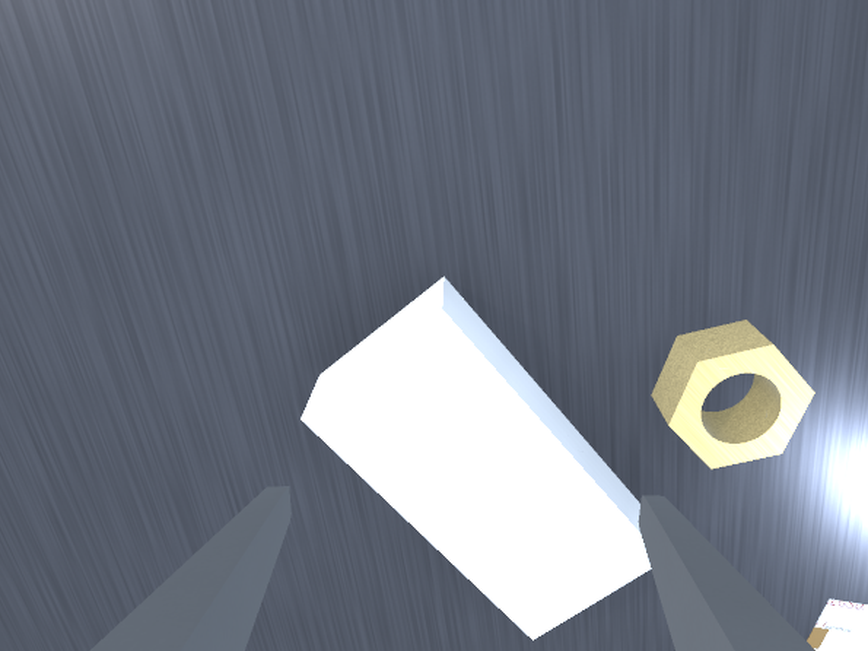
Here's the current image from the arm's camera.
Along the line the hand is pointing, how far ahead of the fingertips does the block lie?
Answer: 54mm
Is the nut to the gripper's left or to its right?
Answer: right
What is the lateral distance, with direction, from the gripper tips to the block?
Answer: 4mm to the right
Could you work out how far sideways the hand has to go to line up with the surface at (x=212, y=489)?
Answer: 90mm to the left
